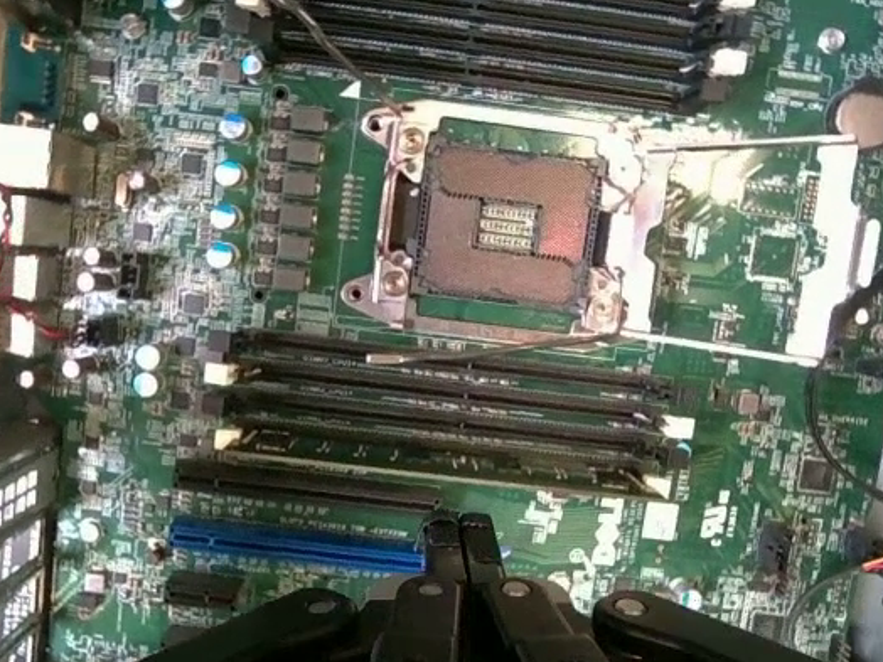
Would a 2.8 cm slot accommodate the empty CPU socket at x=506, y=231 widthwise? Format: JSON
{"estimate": false}

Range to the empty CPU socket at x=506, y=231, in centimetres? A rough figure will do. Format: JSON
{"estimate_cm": 22}

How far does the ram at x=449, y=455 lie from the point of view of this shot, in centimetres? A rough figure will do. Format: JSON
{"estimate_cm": 22}

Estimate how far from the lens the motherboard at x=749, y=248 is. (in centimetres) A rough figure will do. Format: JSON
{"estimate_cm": 22}

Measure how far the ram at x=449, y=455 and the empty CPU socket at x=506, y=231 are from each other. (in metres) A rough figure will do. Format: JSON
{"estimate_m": 0.08}

